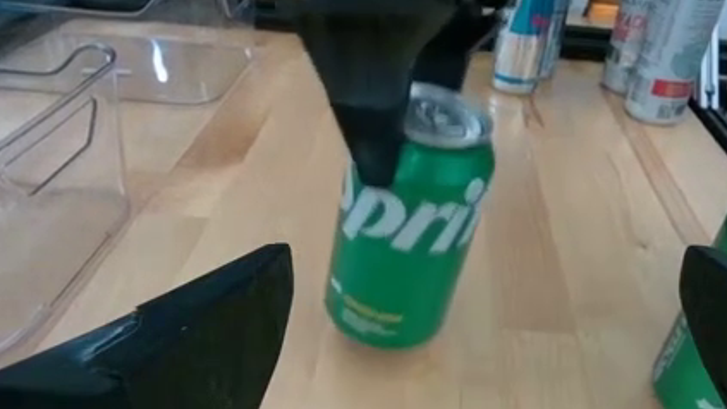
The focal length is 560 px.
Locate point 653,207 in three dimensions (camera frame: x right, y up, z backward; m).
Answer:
(0.229, -0.002, -0.418)

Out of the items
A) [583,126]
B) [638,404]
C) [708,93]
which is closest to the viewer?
[638,404]

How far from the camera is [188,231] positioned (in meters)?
0.38

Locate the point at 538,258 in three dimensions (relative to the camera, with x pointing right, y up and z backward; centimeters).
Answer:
(11.8, -3.6, -36.6)

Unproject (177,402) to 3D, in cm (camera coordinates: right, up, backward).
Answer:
(-2.3, -2.5, -7.4)

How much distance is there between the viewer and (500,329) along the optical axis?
1.039 ft

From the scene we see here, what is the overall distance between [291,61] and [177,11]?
0.486ft

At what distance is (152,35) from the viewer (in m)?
0.49

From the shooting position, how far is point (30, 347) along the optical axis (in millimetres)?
303

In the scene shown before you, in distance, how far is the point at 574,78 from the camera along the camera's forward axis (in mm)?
615

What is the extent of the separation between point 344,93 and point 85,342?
141 millimetres

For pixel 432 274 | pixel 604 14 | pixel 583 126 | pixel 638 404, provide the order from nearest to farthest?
pixel 432 274
pixel 638 404
pixel 583 126
pixel 604 14

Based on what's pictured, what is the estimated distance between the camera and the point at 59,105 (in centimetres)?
29.4

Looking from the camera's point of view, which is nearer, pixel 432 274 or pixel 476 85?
pixel 432 274

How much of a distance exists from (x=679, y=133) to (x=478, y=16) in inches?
14.89

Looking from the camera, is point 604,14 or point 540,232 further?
point 604,14

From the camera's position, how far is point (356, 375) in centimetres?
29.2

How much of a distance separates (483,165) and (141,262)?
0.23m

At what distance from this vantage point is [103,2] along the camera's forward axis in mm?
657

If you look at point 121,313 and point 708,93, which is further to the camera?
point 708,93

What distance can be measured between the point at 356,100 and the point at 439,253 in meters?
0.08

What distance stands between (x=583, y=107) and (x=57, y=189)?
475mm

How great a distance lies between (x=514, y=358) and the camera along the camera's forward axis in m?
0.30
